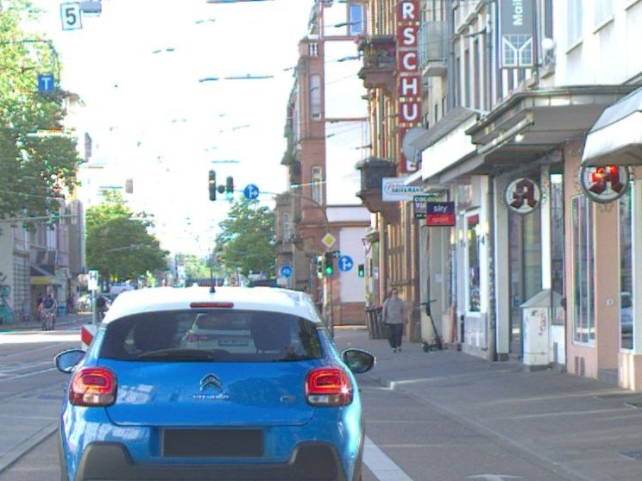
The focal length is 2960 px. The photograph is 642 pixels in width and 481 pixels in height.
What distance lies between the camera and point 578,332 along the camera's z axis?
4850cm

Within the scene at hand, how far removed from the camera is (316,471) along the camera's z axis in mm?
15646

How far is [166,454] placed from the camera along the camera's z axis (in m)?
15.6

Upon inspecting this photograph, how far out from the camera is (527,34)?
5711cm

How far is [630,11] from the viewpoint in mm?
41463

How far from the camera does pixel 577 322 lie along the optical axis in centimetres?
4856

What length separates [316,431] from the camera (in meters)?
15.7
